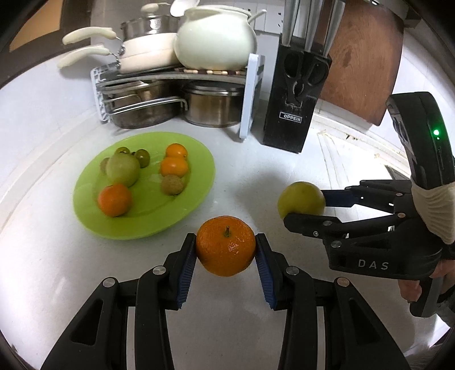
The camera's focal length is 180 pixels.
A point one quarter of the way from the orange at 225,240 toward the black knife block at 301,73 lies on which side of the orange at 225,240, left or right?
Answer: right
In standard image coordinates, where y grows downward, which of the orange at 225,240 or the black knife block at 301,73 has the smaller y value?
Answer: the black knife block
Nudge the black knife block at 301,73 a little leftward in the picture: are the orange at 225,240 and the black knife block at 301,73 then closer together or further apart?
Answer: closer together
